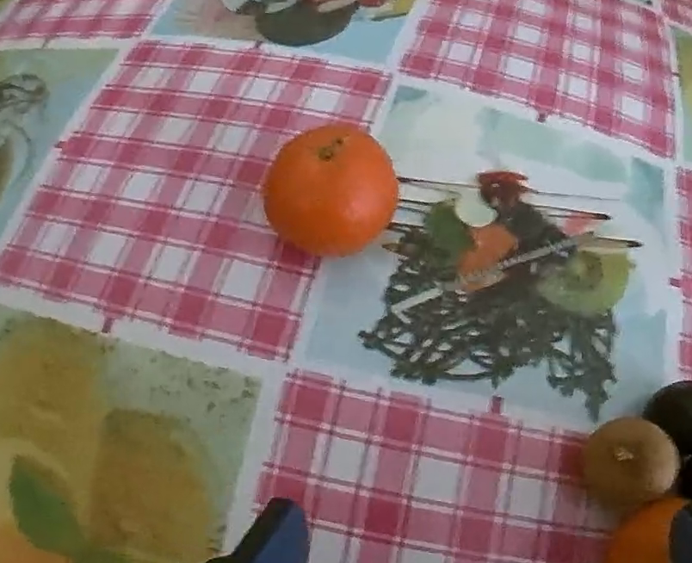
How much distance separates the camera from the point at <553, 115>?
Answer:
0.194m.
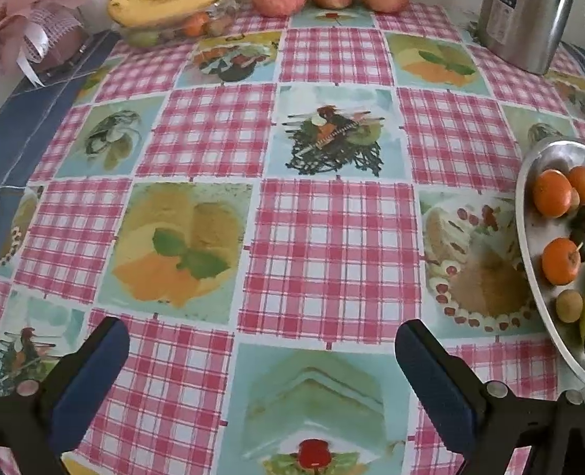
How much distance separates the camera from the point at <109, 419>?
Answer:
0.172m.
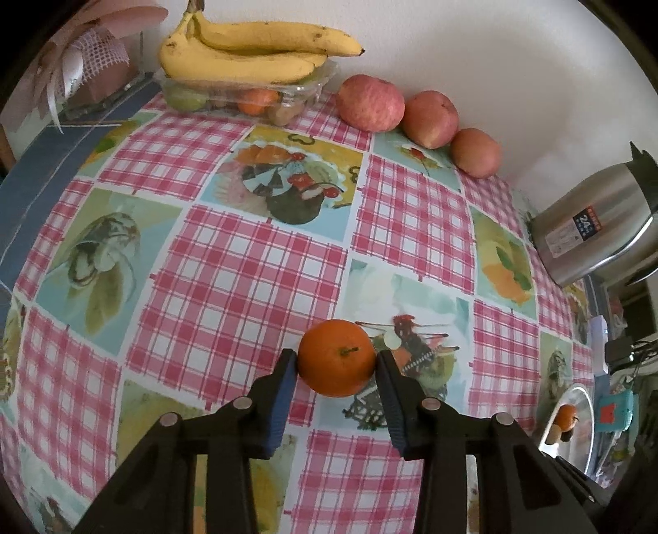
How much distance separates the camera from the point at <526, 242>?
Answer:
0.273m.
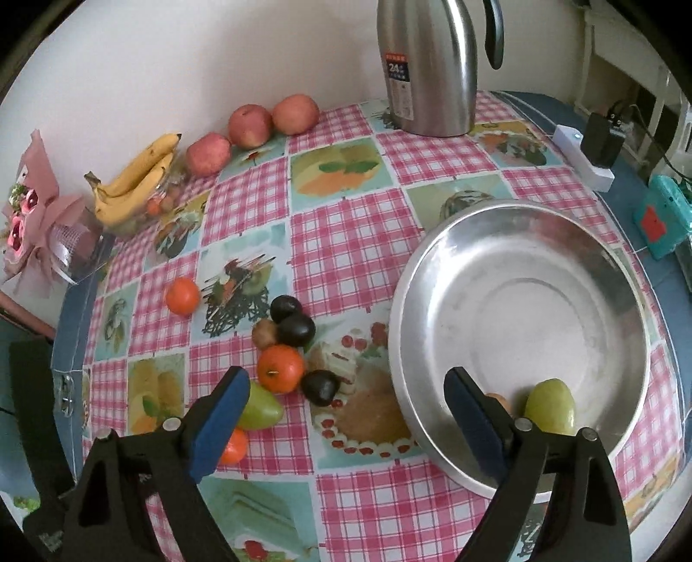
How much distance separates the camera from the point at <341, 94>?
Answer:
0.352m.
